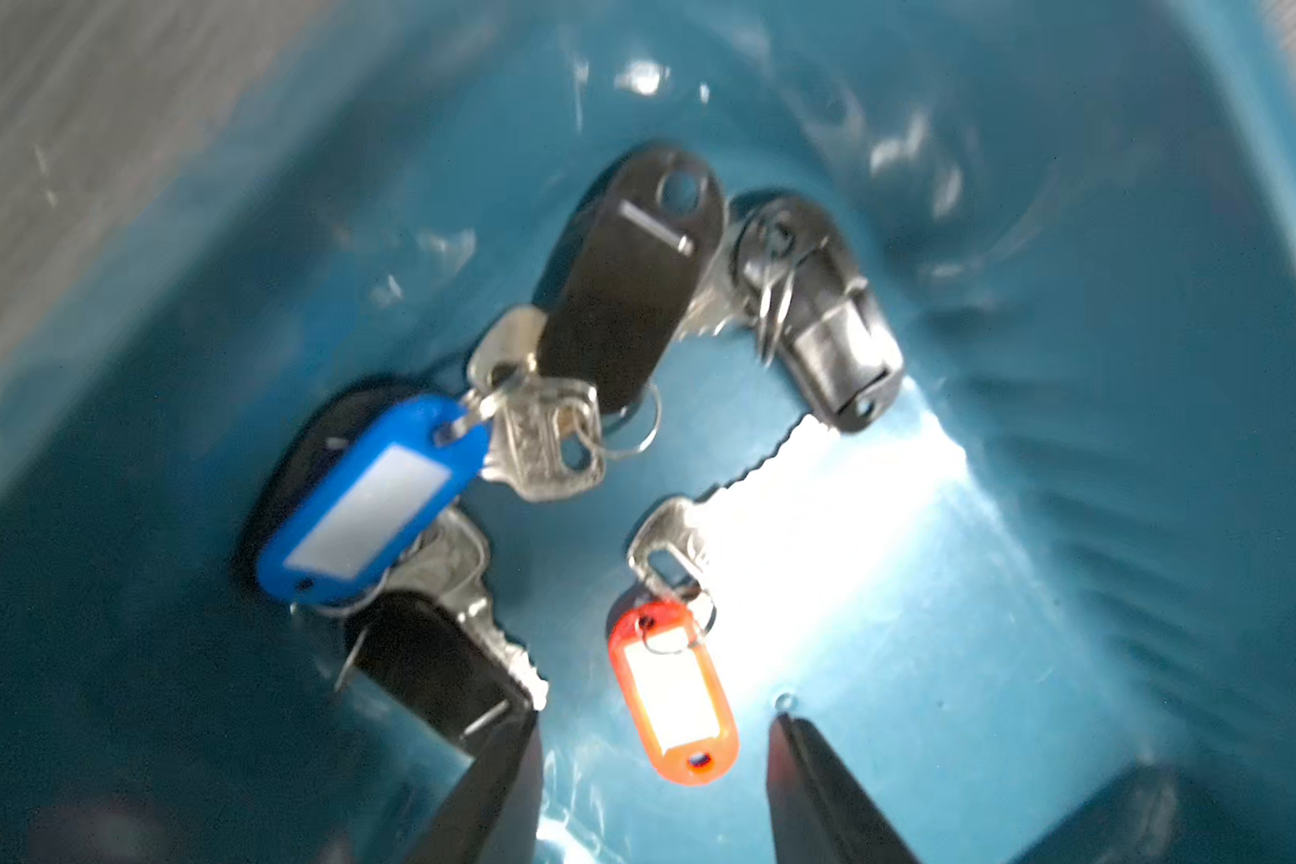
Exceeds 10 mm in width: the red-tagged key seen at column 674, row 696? yes
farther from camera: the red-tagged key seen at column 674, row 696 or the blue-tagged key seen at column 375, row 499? the red-tagged key
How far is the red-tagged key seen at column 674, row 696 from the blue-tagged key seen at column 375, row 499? 75 mm
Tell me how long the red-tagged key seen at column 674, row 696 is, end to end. 47 mm
